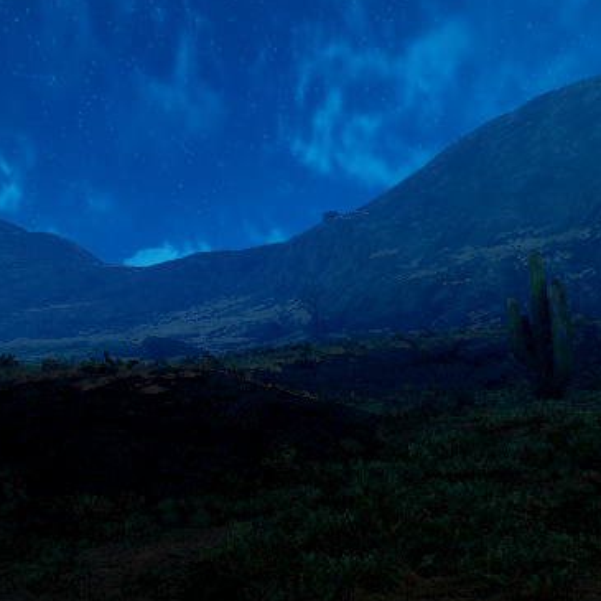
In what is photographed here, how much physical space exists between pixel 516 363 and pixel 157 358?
113 ft

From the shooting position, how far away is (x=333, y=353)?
2378cm

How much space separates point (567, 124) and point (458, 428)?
8112cm

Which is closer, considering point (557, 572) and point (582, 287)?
point (557, 572)

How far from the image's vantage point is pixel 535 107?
303ft

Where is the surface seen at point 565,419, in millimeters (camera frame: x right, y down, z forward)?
(3631, 1741, 7911)

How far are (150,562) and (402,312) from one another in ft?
172

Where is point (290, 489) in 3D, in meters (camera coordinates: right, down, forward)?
(-0.12, 2.38, 6.36)

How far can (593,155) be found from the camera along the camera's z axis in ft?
236

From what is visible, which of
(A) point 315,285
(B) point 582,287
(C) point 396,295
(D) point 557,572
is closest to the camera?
(D) point 557,572

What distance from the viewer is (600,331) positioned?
24.3 m

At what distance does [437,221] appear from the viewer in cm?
7753

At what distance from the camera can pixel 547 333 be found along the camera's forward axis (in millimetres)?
15900

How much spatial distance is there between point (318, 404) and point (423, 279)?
49.1 metres

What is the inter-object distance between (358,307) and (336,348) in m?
37.6

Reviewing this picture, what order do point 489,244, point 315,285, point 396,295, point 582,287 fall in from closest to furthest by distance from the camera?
1. point 582,287
2. point 396,295
3. point 489,244
4. point 315,285

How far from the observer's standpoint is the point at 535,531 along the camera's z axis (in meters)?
3.34

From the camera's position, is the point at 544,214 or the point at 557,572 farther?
the point at 544,214

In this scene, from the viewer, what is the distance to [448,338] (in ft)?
84.1

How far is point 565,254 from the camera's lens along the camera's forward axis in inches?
2030

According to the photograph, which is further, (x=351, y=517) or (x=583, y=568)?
(x=351, y=517)

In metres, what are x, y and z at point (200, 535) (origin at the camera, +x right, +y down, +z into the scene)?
(-0.94, 2.25, 4.64)

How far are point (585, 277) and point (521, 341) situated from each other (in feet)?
110
